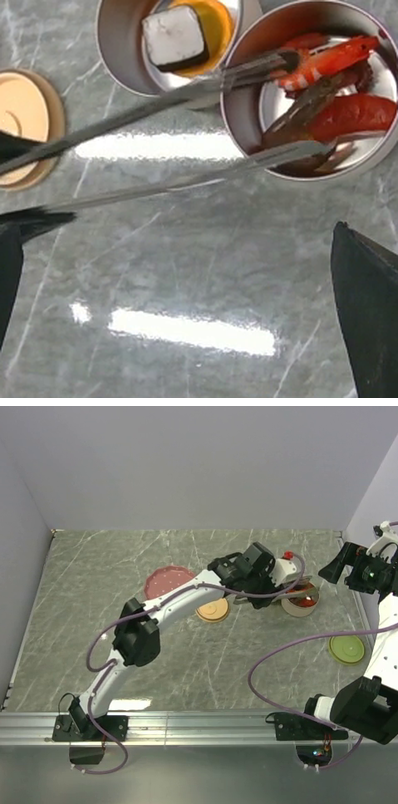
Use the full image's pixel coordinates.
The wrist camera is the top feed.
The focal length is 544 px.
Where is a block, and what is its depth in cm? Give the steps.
Position in the image: (172, 39)
Endpoints: (143, 48), (201, 30)
Apparent size = √((201 - 143)² + (48 - 30)²) = 61 px
Physical size ≈ 4.4 cm
Depth = focal length · physical size / apparent size = 544 · 4.4 / 61 = 39.2 cm
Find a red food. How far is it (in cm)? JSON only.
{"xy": [347, 117], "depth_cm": 35.6}
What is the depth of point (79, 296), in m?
0.48
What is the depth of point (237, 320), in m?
0.42
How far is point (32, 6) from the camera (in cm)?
51.7
